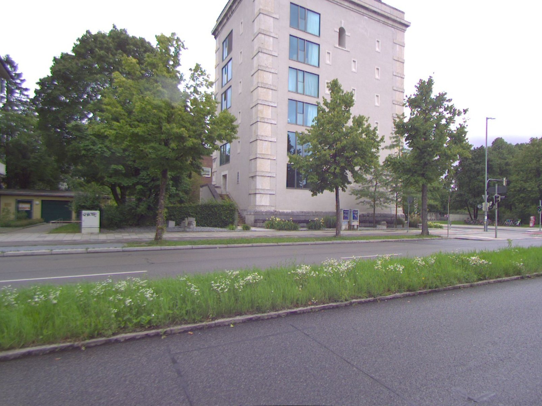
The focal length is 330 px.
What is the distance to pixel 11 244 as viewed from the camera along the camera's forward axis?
13343mm

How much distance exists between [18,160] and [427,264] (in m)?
41.0

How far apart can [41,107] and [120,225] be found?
40.4 feet

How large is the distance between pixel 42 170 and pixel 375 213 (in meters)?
35.9

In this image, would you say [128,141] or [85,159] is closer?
[128,141]

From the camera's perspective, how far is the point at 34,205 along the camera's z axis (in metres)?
34.3

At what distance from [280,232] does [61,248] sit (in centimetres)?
1133

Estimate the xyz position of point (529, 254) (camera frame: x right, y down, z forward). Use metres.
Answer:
(6.60, 1.28, 8.07)

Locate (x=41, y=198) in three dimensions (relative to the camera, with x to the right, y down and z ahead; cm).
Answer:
(-2261, -45, 3478)

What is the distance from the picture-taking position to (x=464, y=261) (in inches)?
281

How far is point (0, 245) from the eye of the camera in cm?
1309

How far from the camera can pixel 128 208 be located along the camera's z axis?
20.2m

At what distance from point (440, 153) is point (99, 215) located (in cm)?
2177

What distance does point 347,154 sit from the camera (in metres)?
19.1

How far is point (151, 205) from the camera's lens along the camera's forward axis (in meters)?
20.7

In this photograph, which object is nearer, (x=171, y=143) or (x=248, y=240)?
(x=171, y=143)

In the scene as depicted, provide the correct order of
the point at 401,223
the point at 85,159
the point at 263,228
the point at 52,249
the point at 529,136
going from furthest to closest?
the point at 529,136
the point at 401,223
the point at 85,159
the point at 263,228
the point at 52,249

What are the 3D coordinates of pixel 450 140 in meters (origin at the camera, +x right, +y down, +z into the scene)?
(12.81, -4.32, 23.00)

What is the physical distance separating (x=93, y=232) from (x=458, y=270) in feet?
57.4

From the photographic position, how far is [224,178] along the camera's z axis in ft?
122

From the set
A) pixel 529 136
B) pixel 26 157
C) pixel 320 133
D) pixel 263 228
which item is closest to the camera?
pixel 320 133

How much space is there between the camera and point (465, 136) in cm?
2296

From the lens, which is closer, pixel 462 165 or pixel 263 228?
pixel 263 228
